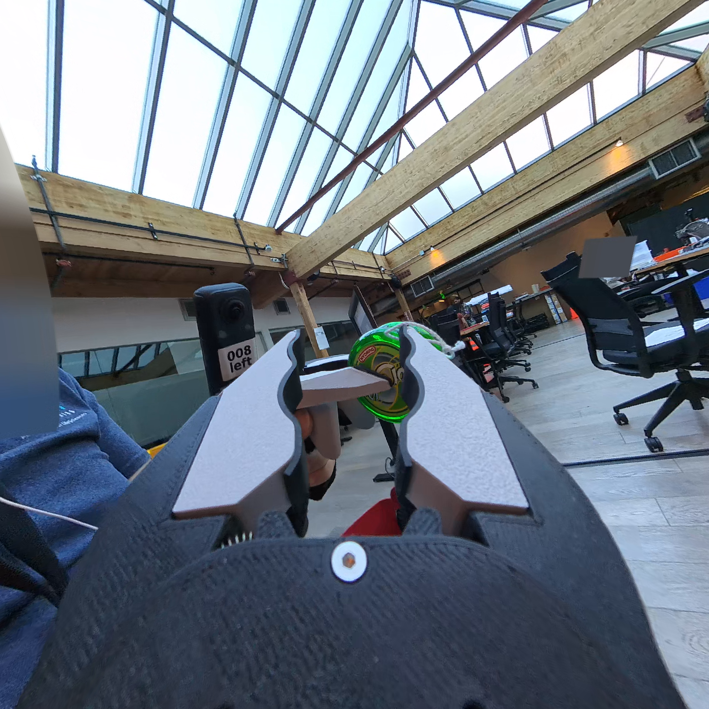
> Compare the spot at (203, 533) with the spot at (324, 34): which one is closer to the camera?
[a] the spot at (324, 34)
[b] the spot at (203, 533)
[b]
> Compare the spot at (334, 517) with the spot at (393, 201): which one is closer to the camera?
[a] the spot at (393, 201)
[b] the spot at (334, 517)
[b]
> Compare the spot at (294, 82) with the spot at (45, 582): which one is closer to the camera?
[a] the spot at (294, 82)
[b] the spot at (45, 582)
[b]
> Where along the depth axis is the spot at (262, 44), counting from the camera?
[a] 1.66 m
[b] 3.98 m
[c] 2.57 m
[b]
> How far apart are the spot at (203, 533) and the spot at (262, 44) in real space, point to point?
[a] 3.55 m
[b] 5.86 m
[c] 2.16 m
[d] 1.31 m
[b]
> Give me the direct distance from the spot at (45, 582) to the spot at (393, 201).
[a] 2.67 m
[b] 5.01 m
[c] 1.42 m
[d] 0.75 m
[b]
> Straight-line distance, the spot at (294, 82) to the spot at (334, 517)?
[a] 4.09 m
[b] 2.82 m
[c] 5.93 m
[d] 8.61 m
[c]
